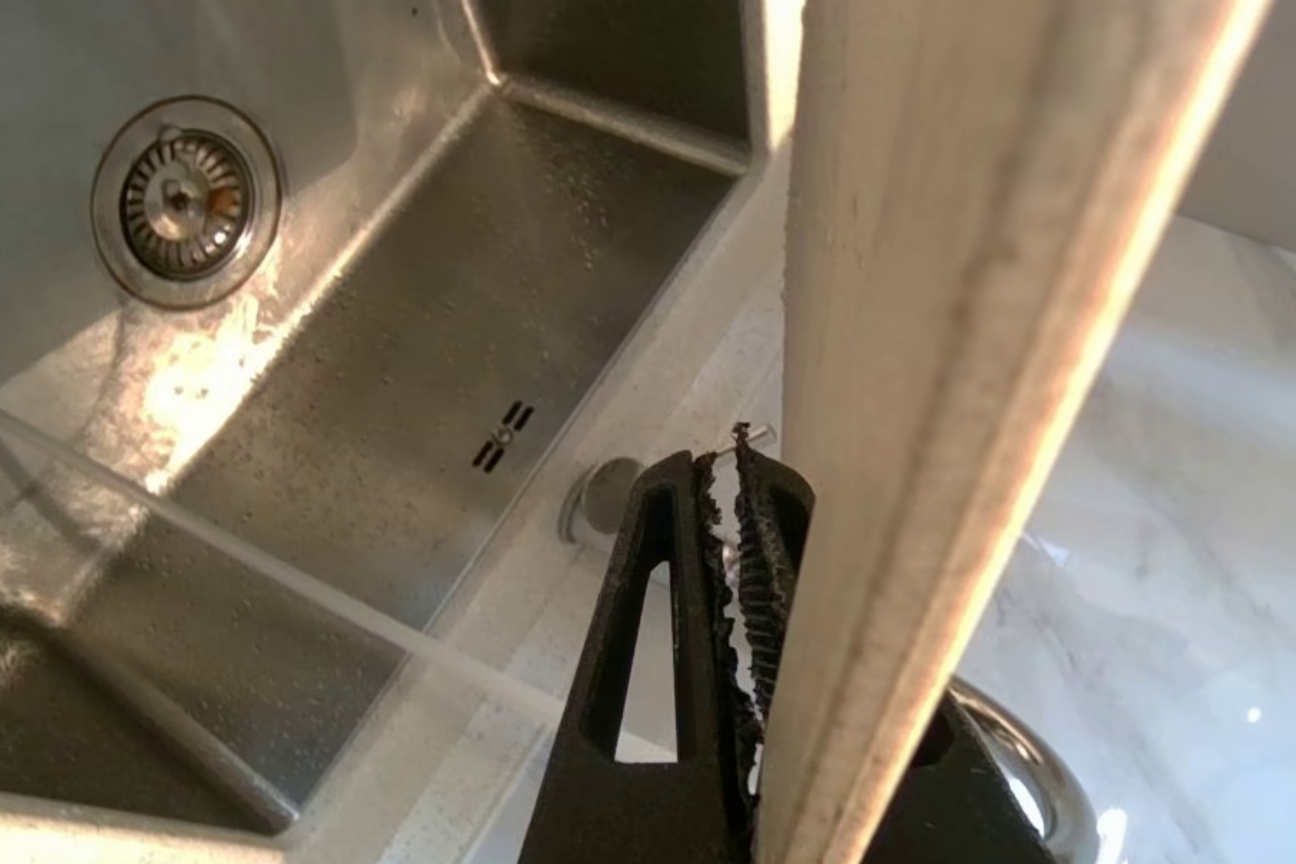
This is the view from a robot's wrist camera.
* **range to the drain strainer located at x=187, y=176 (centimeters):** 49
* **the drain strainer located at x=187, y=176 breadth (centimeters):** 11
